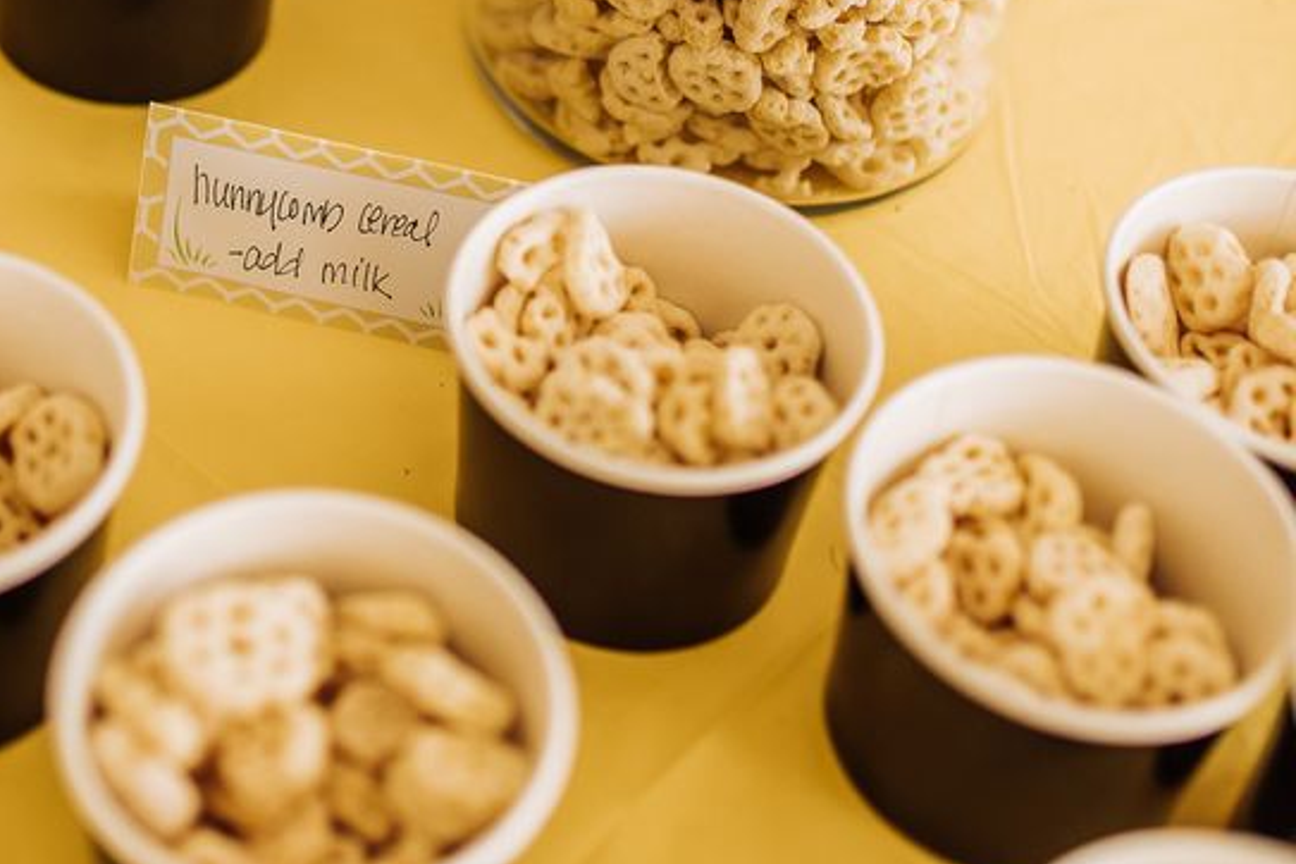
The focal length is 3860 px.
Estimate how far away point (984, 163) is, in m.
0.938
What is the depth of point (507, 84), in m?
0.928
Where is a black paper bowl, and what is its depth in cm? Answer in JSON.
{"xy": [344, 552], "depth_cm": 74.5}
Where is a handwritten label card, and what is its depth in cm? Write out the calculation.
Location: (299, 223)
Opposite edges: (139, 194), (452, 251)
Apparent span = sqrt((452 - 139)^2 + (251 - 194)^2) = 318 px
Actual span: about 7.1 cm
Distance from the camera = focal length * actual span / apparent span = 3860 * 7.1 / 318 = 86.2 cm
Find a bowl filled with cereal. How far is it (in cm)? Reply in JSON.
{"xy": [297, 733], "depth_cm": 70.8}
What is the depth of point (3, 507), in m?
0.766
